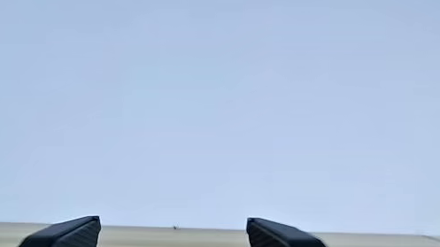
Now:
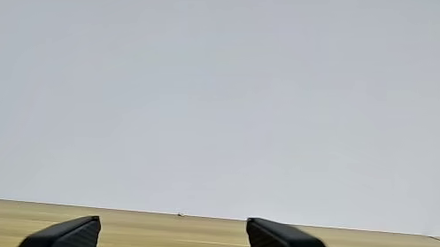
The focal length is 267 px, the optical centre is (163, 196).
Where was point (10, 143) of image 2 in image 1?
out of view
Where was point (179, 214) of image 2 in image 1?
[175, 227]
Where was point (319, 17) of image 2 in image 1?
[306, 24]
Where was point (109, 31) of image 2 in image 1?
[95, 45]
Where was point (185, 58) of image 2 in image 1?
[174, 70]
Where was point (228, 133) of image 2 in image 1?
[221, 143]
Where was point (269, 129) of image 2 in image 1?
[262, 137]
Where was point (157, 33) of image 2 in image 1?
[144, 45]
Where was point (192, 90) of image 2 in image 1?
[183, 102]
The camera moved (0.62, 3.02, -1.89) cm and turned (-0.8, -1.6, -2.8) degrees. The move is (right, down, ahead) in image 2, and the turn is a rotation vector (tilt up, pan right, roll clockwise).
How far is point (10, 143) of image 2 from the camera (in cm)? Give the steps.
Same point in image 1: out of view, so can't triangulate
Estimated depth ≈ 79.3 cm
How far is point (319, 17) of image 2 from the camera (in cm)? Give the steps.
Same point in image 1: (306, 24)
Lens distortion: small
Without the rotation = (306, 24) rotated by (0.8, 1.6, 2.8) degrees = (326, 23)
Parallax in x = 326 - 319 = 7 px, too small to triangulate
Estimated depth ≈ 73.4 cm
